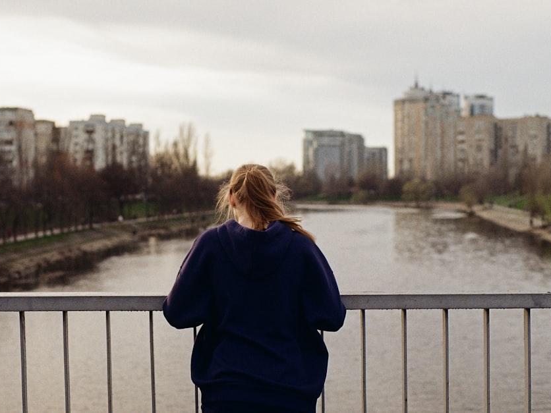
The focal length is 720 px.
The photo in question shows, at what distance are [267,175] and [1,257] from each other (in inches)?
1343

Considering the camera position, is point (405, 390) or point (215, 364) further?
point (405, 390)

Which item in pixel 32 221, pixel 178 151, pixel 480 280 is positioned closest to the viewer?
pixel 480 280

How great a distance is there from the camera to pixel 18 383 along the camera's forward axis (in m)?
14.6

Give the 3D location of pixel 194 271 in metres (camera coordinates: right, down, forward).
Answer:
(-0.23, 0.19, 2.06)

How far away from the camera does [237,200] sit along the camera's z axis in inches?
83.3

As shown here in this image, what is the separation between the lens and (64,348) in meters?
2.51

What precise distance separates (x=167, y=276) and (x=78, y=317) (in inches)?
314

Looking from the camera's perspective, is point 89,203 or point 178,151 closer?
point 89,203

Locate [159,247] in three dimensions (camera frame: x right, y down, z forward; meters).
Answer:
(-6.89, 2.46, 42.30)

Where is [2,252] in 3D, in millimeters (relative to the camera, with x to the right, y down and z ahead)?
(-13241, 2237, 34409)

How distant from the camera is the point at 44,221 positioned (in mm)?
44567

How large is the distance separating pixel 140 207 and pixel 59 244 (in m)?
25.2

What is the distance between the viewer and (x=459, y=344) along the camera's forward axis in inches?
701

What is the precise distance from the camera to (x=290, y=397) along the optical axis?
6.64 ft

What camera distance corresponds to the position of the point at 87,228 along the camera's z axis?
165ft

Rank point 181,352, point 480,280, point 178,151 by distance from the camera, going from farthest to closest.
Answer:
1. point 178,151
2. point 480,280
3. point 181,352

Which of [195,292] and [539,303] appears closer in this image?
[195,292]

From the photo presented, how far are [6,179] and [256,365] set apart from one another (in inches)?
1723

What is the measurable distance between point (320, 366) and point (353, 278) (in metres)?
25.8

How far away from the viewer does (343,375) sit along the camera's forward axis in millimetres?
15365

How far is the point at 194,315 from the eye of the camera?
2088 millimetres

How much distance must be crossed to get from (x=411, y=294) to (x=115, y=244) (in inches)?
1777
